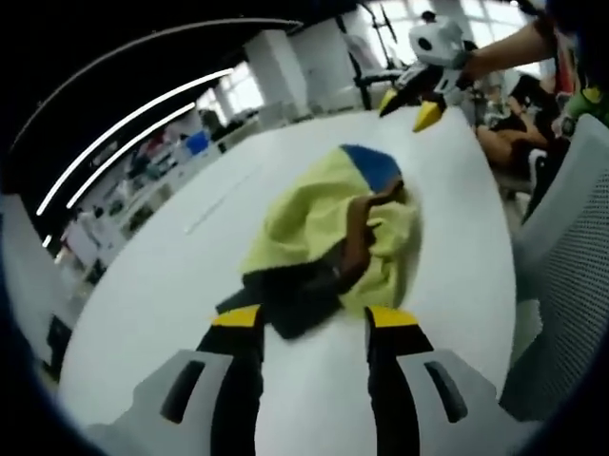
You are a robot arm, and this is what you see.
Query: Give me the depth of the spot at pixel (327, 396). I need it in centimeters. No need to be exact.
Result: around 11 cm
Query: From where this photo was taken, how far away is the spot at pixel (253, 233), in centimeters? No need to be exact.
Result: around 31 cm
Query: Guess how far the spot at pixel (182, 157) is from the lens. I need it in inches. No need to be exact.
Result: around 92 in
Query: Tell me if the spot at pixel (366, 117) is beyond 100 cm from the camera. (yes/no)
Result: no
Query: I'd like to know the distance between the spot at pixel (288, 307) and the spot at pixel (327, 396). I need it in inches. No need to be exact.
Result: around 3 in
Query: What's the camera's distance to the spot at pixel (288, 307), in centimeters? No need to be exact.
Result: around 16 cm
